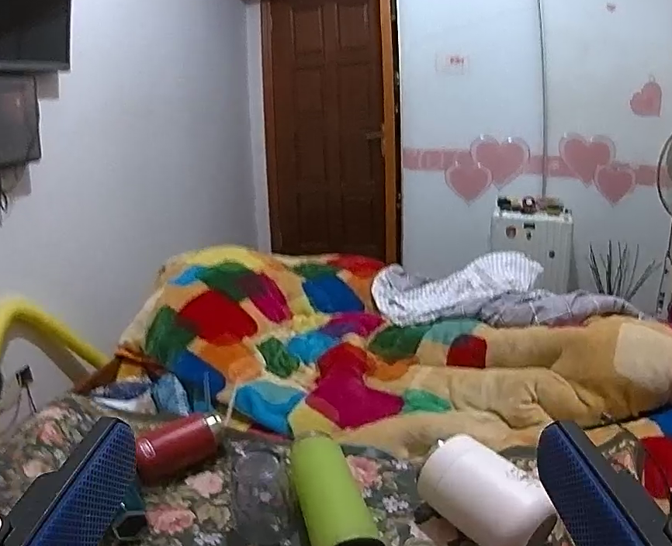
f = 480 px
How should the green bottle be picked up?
Close the jaws gently around the middle of its body and lift it slowly so it doesn't roll.

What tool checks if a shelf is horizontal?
A spirit level

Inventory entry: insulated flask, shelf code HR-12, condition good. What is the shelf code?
HR-12

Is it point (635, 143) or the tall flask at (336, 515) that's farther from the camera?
point (635, 143)

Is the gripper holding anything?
No, nothing

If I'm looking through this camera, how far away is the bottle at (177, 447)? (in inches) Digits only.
20.8

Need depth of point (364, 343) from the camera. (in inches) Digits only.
40.7

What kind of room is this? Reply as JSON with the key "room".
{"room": "bedroom"}

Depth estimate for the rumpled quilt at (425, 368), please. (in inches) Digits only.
35.9

